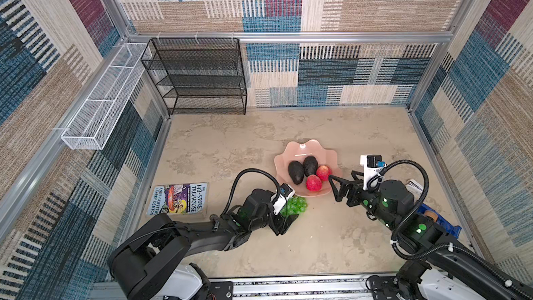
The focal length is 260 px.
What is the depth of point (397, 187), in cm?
57.9
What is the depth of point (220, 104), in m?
1.256
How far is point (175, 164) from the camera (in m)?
1.043
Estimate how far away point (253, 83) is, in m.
1.158
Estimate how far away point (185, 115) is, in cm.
121.8
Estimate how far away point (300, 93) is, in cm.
121.5
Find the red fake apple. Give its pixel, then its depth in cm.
(313, 183), 90.7 cm
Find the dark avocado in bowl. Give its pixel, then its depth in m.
(310, 163), 0.970 m
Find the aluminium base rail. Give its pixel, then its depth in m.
(302, 295), 0.764 m
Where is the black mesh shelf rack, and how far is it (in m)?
(193, 76), 1.129 m
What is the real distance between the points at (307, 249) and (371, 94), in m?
0.772
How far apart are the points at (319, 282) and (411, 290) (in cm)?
25.7
